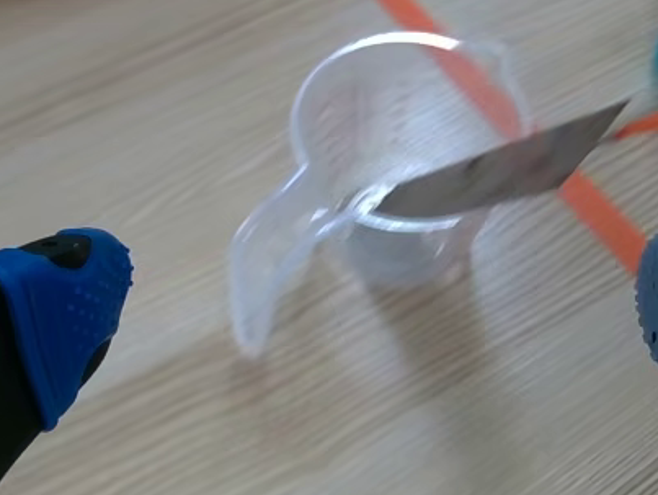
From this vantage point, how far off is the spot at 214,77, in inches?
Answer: About 14.9in
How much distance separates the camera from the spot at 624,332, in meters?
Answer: About 0.295m
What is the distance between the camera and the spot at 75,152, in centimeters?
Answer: About 35.7cm
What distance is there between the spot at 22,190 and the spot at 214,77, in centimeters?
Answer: About 12.5cm
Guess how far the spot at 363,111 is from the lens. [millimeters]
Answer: About 293mm
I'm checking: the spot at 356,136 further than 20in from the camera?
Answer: No
